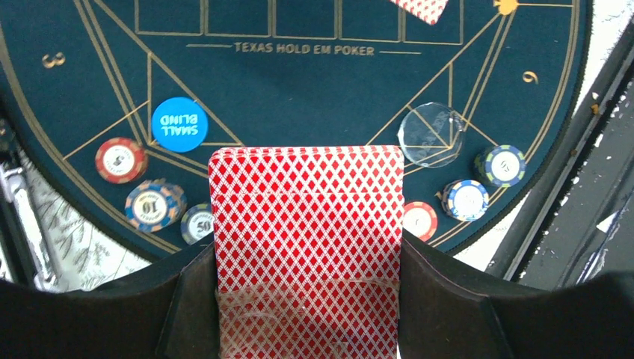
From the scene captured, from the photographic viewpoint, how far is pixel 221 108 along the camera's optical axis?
30.3 cm

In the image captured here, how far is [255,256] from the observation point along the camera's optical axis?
0.347ft

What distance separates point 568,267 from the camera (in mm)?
342

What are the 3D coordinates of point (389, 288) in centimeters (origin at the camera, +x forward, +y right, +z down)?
(11.2, 2.5, 3.7)

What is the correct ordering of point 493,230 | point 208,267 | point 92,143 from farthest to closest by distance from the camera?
point 493,230 > point 92,143 > point 208,267

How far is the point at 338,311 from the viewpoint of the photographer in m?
0.11

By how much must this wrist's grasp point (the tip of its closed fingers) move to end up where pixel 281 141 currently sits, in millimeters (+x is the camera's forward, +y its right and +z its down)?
(159, -33, -58)

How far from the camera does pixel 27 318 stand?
40 mm

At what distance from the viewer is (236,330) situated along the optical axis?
10.7 centimetres

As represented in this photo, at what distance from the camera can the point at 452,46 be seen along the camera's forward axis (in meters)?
0.32

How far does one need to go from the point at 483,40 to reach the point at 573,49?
0.320ft

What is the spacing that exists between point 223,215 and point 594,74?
414 mm

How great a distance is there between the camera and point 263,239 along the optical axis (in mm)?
106

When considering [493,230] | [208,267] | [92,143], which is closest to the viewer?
[208,267]

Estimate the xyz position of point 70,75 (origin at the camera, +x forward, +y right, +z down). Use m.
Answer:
(0.288, -0.225, -0.097)

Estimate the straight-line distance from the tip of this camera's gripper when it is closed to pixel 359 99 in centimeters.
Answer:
19.6

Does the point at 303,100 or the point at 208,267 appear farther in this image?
the point at 303,100

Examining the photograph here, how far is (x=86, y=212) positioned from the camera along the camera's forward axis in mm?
297

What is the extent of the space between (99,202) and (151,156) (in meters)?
0.06

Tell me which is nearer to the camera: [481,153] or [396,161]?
[396,161]

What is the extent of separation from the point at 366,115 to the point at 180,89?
17.8 cm

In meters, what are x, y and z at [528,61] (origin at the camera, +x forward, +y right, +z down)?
(0.323, 0.213, -0.123)

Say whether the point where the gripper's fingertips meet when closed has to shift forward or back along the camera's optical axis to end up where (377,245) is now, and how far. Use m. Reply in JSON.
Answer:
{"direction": "back", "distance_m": 0.039}

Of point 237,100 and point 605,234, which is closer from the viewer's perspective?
point 237,100

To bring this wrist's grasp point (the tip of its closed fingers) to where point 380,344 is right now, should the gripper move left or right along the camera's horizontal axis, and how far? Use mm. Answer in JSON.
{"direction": "right", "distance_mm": 24}

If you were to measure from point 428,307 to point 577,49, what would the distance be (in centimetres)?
37.7

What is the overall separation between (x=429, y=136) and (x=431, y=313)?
9.97 inches
